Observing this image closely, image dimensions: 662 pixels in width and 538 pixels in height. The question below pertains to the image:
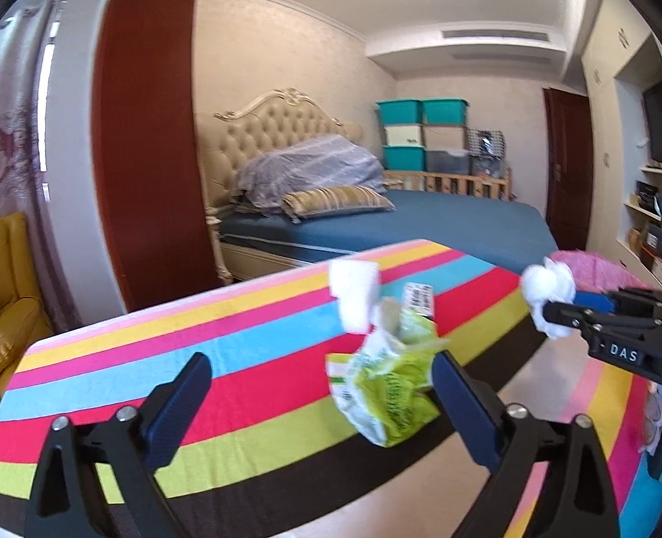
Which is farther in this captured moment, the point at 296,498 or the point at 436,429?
the point at 436,429

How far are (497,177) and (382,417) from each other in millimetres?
3349

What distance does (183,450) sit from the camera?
0.486 feet

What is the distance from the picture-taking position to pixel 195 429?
16.8 centimetres

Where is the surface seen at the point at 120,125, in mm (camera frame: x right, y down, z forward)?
(-456, -322, 410)

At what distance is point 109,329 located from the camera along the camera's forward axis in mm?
292

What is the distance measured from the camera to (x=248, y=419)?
18.3 centimetres

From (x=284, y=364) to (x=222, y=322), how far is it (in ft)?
0.380

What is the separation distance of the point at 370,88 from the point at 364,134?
0.783 metres

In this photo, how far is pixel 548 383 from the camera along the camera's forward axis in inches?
6.96

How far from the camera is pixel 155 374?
0.728 ft

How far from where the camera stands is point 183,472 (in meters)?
0.130

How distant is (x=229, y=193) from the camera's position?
5.879ft

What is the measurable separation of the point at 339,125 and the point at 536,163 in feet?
9.103

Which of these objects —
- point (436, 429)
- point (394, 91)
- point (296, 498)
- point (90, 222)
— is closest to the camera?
point (296, 498)

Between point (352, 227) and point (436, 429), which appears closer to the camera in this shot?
point (436, 429)

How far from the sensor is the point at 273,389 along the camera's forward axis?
0.698 feet

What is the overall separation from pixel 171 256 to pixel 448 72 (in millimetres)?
4470

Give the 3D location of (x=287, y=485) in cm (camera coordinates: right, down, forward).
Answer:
(-2.6, 13.5, 13.1)

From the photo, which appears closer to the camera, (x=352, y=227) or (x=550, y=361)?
(x=550, y=361)

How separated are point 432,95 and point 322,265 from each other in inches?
170.60

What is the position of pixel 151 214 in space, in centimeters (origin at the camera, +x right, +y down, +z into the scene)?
(-41.1, -12.9, 52.9)

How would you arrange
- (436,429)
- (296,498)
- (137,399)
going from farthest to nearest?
(137,399), (436,429), (296,498)
